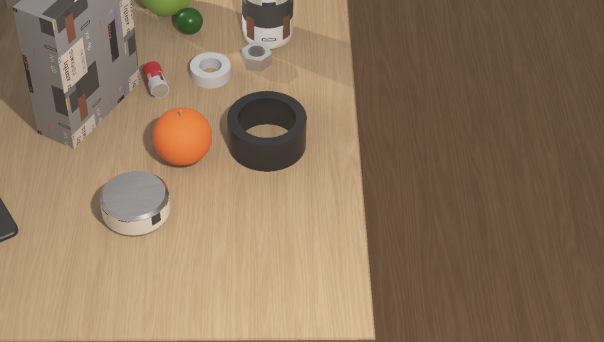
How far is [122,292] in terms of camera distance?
1.326m

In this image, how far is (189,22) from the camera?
5.369ft

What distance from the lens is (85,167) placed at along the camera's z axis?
1469 mm

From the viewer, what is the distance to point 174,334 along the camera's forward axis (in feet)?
4.217

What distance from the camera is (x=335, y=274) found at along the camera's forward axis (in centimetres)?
135.2

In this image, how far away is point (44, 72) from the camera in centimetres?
141.4

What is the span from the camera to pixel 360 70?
8.654 feet

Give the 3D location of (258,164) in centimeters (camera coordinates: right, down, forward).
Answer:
(-5.6, -0.8, 146.2)

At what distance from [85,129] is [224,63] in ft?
0.730

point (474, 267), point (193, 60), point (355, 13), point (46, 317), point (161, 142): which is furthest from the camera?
point (355, 13)

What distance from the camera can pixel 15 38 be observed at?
1650 millimetres

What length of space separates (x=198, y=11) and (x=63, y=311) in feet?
1.769

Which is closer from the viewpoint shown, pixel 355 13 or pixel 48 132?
pixel 48 132

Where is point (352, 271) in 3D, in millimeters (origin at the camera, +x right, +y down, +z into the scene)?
(61, 121, 1355)

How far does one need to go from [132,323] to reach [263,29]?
1.681 feet

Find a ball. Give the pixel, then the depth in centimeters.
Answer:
(189, 21), 163.6 centimeters

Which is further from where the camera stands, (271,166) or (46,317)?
(271,166)

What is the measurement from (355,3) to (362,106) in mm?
383

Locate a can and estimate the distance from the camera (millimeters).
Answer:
(134, 203), 1379 millimeters
